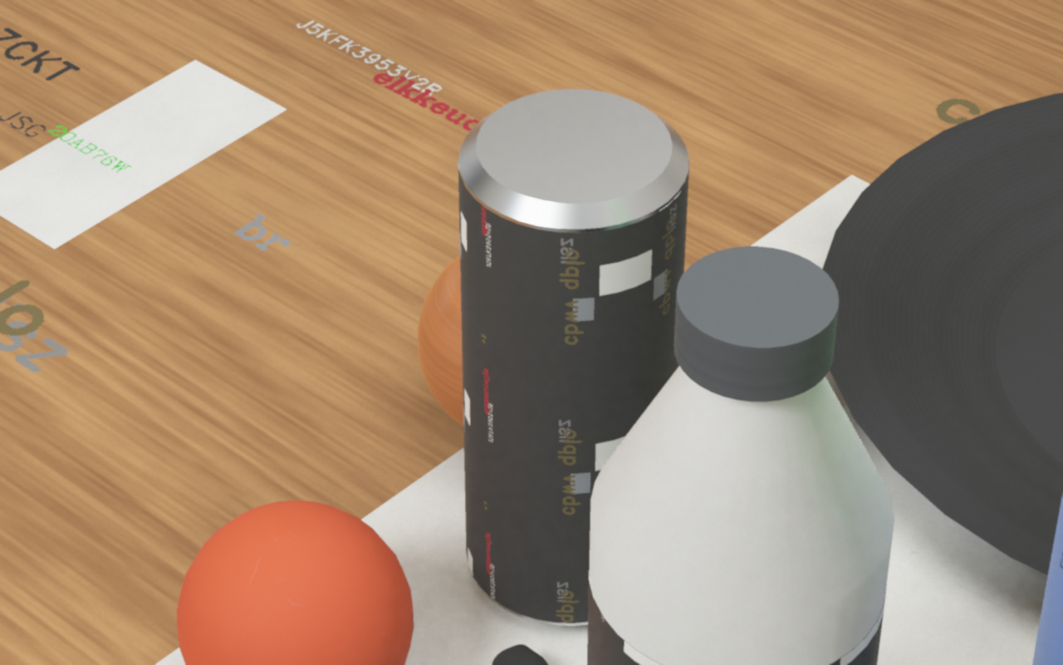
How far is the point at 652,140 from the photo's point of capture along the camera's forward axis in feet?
1.962

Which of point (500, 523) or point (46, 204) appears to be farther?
point (46, 204)

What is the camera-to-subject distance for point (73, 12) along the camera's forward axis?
88.9cm

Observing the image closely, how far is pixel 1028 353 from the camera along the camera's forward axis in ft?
2.433

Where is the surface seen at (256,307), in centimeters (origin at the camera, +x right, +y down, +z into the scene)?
(-8.1, -0.7, 76.7)

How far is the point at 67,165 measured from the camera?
2.696ft

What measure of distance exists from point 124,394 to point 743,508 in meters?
0.293

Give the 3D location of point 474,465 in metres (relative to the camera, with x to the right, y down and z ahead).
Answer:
(-0.014, 0.033, 0.644)

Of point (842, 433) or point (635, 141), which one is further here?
point (635, 141)

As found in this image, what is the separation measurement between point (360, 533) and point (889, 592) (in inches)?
5.73

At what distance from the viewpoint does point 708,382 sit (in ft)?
1.579

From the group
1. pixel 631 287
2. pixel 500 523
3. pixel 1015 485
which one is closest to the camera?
pixel 631 287

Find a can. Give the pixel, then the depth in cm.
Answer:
[560,326], 59.7 cm

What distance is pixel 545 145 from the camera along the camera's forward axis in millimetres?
597

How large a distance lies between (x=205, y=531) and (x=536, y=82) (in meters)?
0.229

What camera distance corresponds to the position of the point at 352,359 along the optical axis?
2.458 feet

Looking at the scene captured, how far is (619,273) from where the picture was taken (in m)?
0.589

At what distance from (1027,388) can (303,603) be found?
9.28 inches
